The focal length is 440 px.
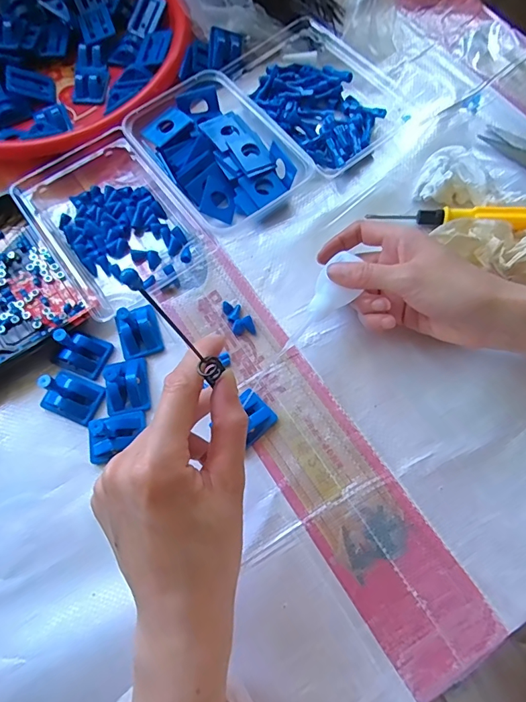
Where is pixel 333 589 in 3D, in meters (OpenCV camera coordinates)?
(0.048, 0.164, 0.303)

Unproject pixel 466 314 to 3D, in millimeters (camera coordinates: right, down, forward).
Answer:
(140, -25, 303)

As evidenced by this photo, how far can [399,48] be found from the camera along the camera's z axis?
48.4 cm

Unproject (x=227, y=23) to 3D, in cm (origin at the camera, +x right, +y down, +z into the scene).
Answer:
(-3.9, -35.6, 48.0)

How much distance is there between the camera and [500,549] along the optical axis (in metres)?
0.306

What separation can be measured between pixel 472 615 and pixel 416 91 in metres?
0.473

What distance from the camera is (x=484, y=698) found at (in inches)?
14.35

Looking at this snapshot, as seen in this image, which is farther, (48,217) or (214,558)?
(48,217)

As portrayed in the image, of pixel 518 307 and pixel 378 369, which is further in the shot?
pixel 378 369

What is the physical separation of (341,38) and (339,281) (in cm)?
29.1

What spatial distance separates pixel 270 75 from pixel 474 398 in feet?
1.213

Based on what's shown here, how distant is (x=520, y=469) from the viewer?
1.067 feet

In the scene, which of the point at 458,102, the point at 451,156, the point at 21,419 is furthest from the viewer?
the point at 458,102

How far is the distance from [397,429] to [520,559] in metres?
0.117

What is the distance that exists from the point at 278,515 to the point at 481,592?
0.470ft

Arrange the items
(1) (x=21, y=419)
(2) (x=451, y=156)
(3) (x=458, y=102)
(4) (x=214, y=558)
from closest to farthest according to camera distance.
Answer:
(4) (x=214, y=558)
(1) (x=21, y=419)
(2) (x=451, y=156)
(3) (x=458, y=102)

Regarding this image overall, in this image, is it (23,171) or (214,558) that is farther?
(23,171)

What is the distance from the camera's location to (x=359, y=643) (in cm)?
29.1

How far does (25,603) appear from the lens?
309 mm

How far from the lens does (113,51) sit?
48.8cm

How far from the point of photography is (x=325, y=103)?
1.496 feet

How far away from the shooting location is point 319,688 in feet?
0.935

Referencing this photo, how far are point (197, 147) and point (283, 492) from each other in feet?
1.048
